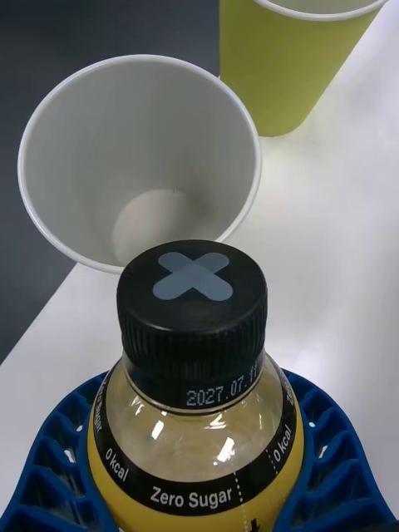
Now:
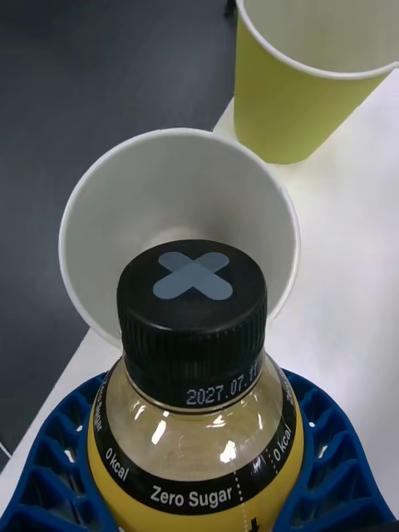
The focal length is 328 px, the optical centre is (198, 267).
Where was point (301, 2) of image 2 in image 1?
out of view
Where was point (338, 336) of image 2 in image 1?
[314, 305]
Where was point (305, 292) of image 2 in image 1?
[283, 259]
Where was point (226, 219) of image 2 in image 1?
[203, 174]
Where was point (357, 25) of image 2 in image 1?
out of view
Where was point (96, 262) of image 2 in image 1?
[63, 191]
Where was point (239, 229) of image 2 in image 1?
[214, 183]
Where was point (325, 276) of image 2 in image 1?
[304, 245]
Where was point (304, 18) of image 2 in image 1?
out of view
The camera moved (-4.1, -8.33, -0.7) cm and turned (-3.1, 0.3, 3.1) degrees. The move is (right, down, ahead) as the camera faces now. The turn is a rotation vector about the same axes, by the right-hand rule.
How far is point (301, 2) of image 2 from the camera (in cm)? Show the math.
In image 1: out of view, so can't triangulate
Estimated depth ≈ 43.2 cm
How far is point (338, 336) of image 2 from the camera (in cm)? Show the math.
In image 1: (314, 305)
Lens distortion: small
With the camera's turn undone = (314, 305) rotated by (3.1, -0.3, -3.1) degrees = (313, 281)
Parallax in y = 281 − 336 = -55 px
Pixels from centre = 281 − 267 = 14 px
Depth = (focal length × move down − pixels from centre × move ahead) ÷ parallax = (328 × (-8.33) − 14 × (-0.7)) ÷ (-55) = (-2732.24 − (-9.8)) ÷ (-55) = -2722.44 ÷ (-55) = 49.5 cm
